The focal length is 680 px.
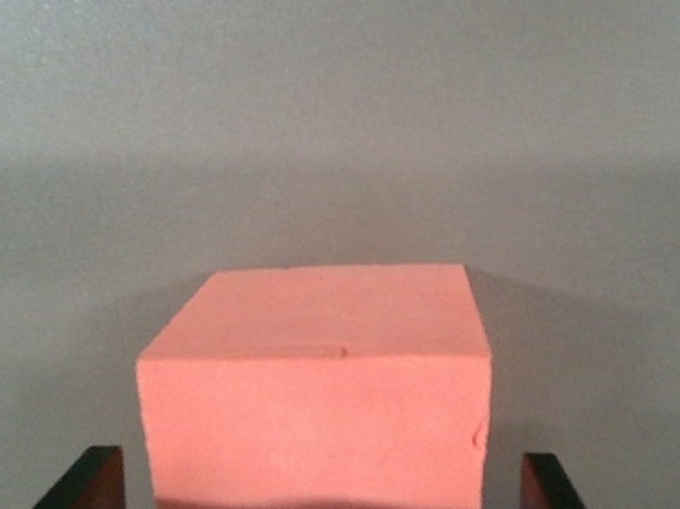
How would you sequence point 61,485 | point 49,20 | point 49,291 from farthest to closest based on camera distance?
point 49,291 → point 49,20 → point 61,485

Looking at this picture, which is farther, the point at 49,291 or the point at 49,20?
the point at 49,291

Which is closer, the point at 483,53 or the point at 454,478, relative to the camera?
the point at 454,478

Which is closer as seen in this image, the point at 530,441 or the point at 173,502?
the point at 173,502

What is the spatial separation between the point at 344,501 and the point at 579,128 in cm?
9.5

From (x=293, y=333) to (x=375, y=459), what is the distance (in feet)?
0.08

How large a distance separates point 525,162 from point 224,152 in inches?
2.76

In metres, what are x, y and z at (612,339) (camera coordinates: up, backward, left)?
(-0.021, -0.162, -0.066)

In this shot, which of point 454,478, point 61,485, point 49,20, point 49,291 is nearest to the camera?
point 454,478

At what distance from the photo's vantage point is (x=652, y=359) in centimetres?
16.4

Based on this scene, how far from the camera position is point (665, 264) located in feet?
0.51

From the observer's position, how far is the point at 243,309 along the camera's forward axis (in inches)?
5.37

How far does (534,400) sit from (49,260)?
0.13m

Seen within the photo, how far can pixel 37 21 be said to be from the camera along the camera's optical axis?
0.515 feet

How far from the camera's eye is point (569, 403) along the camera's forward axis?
0.551 ft

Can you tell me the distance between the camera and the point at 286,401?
0.11m

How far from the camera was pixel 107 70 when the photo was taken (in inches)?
6.23

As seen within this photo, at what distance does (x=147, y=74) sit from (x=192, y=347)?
7.4 centimetres

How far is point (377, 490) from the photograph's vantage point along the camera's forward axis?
0.11 metres

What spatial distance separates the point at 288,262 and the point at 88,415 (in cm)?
7.3

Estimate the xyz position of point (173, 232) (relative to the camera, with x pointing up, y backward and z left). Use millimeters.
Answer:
(5, -168, 41)

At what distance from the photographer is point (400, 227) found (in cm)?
15.8

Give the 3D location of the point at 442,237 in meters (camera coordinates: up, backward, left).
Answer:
(0.004, -0.158, -0.024)
